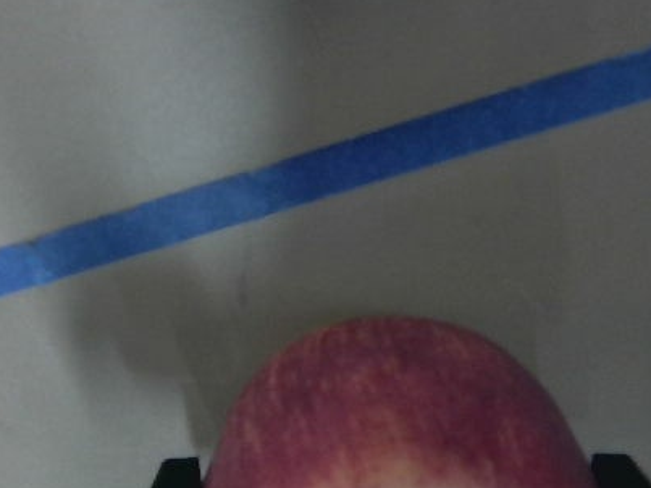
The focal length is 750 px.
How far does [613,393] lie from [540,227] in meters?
0.042

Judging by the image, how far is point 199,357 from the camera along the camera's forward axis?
6.30 inches

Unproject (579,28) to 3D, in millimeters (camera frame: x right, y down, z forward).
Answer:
(47, -40, 138)

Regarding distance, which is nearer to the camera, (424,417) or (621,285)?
(424,417)

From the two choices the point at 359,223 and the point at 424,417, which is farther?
the point at 359,223

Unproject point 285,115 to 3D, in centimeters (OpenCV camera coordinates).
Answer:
(-0.8, -2.5, 14.4)

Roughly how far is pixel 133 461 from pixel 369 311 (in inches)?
2.47

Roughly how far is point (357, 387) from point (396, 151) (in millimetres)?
47

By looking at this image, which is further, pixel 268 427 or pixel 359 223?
pixel 359 223

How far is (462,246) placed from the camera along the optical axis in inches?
5.98

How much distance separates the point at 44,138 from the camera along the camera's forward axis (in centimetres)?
14.6

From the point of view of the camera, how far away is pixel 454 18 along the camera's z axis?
138 millimetres

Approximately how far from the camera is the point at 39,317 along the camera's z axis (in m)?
0.157

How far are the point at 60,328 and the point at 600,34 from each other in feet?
0.402

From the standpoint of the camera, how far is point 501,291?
155mm

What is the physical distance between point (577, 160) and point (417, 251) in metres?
0.036

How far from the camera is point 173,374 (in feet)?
0.529

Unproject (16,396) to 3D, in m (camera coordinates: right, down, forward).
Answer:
(-0.066, 0.033, 0.163)

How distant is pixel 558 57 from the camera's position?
0.140 metres

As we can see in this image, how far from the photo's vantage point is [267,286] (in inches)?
6.10
